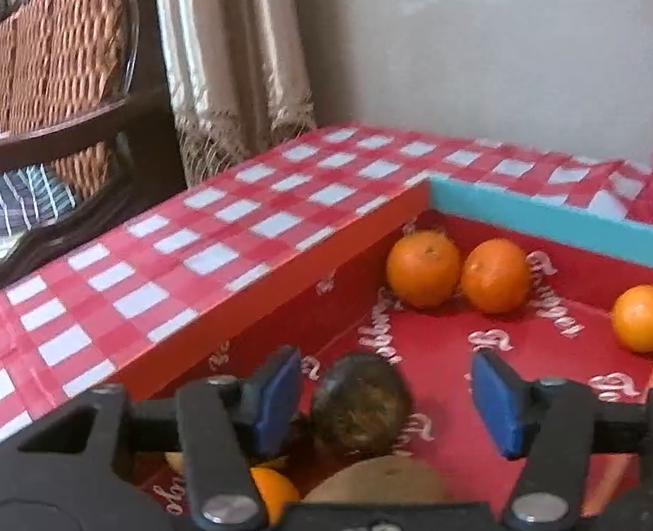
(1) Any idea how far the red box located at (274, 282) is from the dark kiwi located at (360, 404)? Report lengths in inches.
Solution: 2.9 inches
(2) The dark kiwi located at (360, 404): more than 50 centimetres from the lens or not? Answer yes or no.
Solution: no
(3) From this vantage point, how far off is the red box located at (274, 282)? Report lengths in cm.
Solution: 24.4 centimetres
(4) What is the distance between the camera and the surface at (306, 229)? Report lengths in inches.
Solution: 15.8 inches
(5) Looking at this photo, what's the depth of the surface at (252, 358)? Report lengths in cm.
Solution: 24.4 centimetres
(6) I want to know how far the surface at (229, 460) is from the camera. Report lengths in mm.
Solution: 71 millimetres
